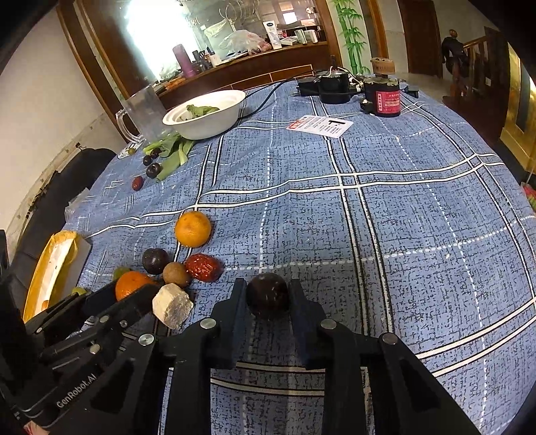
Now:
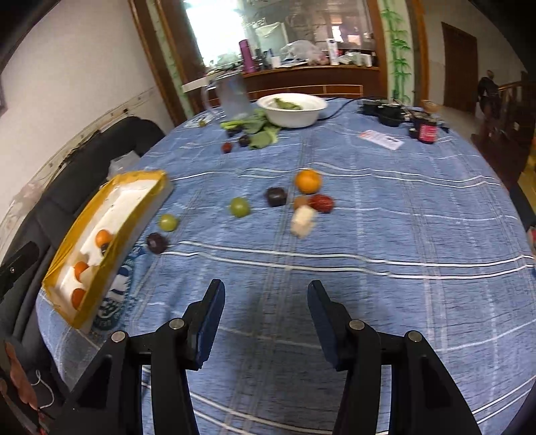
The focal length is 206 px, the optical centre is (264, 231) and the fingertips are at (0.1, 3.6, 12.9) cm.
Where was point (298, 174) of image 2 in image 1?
[176, 222]
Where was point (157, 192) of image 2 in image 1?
[73, 257]
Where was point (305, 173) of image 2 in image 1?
[181, 220]
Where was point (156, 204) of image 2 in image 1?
[76, 271]
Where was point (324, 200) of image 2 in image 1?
[204, 262]
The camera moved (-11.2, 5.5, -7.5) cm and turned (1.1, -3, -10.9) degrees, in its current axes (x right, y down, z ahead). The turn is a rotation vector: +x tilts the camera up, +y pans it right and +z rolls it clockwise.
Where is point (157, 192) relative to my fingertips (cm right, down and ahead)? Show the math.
Same point in image 1: (73, 257)
Lens distortion: too large to triangulate
Estimated depth ≈ 30.2 cm
Right of the camera ≈ -17.5 cm
Down from the camera ≈ -6.4 cm
From the fingertips = (right, down, depth) − fingertips = (-17.5, -6.4, 30.2) − (0.1, 3.6, 12.9) = (-17.6, -10.0, 17.3) cm
Between the fingers? no
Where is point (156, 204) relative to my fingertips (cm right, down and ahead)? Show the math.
Same point in image 1: (76, 271)
Lens distortion: too large to triangulate
Estimated depth ≈ 30.3 cm
Right of the camera ≈ -17.7 cm
Down from the camera ≈ -4.4 cm
From the fingertips = (right, down, depth) − fingertips = (-17.7, -4.4, 30.3) − (0.1, 3.6, 12.9) = (-17.8, -8.0, 17.4) cm
Between the fingers? no
